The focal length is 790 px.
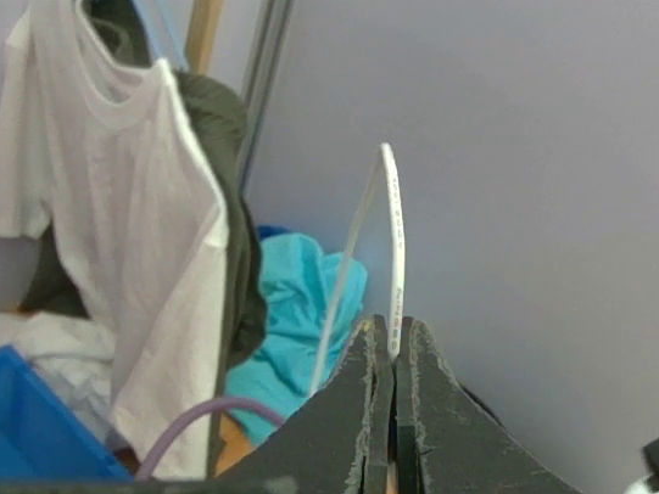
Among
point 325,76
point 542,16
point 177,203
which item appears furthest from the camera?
point 325,76

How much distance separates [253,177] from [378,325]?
1.056 metres

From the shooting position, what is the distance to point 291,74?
42.80 inches

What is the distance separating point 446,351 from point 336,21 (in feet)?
1.480

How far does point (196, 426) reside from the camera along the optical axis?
60.7 centimetres

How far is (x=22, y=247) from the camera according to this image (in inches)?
37.75

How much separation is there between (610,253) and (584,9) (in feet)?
0.872

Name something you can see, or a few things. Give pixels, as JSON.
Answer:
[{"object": "white cable", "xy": [392, 234]}]

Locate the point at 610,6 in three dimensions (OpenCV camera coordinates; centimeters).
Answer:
(29.0, -24.8, 78.8)

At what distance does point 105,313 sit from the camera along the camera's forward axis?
0.906m

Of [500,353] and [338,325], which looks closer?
[500,353]

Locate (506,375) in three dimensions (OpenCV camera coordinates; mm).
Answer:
(224, 162, 984)

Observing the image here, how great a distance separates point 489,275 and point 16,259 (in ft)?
1.852

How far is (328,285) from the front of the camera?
103.6 cm

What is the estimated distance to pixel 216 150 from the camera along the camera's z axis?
574 mm

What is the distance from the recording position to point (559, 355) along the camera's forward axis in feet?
3.044

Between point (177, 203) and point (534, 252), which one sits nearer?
point (177, 203)

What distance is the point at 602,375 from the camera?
899mm
